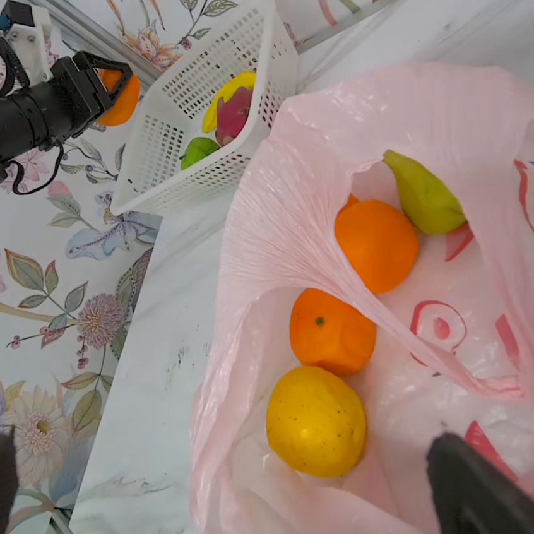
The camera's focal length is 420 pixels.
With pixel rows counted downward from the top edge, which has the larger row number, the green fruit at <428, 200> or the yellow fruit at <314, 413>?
the yellow fruit

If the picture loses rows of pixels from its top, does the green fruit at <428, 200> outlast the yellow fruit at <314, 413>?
no

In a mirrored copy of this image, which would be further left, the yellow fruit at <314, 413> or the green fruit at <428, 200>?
the green fruit

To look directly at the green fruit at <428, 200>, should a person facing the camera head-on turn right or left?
left

